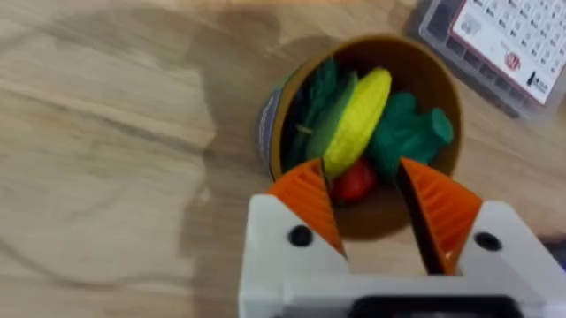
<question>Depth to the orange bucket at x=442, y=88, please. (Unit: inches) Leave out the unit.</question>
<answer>8.6</answer>
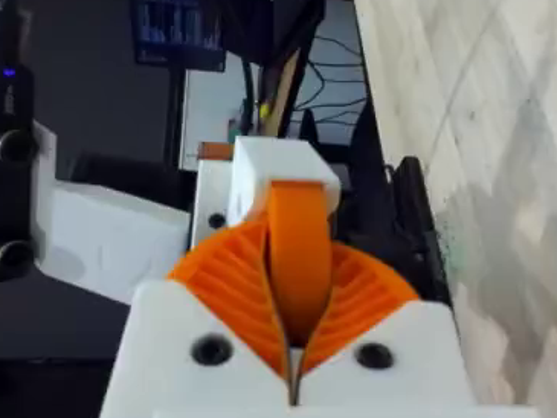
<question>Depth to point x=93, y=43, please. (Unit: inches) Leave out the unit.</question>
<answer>114.4</answer>
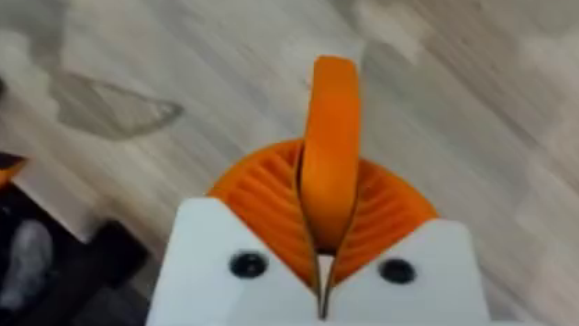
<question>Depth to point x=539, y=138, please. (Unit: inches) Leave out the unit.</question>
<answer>13.5</answer>
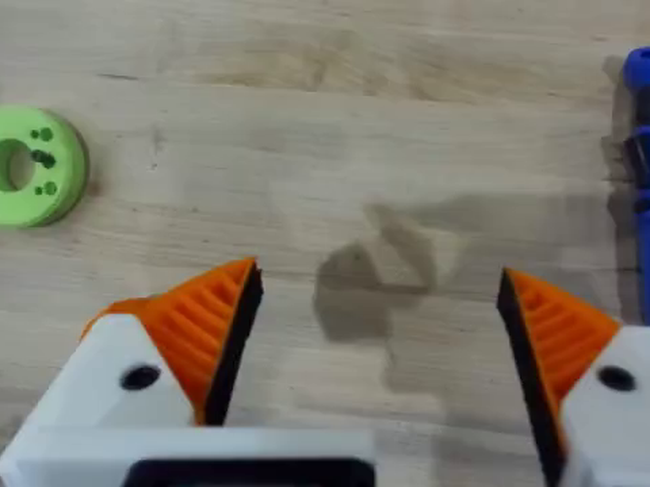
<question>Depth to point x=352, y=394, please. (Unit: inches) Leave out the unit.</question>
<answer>14.0</answer>
